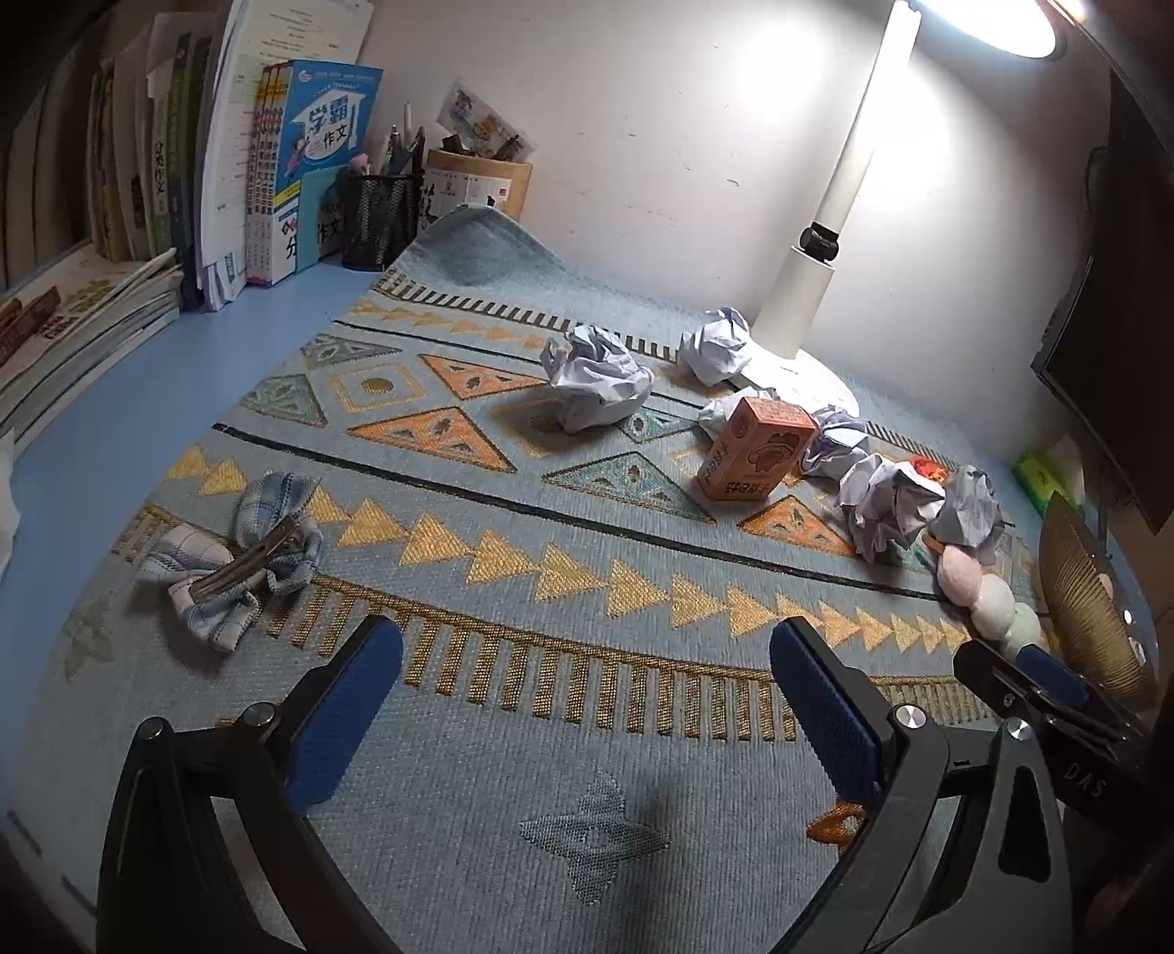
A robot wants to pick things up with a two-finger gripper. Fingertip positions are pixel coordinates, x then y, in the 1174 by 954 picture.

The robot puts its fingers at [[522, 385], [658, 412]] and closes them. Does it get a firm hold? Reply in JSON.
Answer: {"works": true}

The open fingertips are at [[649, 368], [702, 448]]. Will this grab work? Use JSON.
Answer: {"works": false, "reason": "misses"}

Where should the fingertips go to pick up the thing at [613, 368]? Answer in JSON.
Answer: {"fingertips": [[516, 371], [665, 415]]}

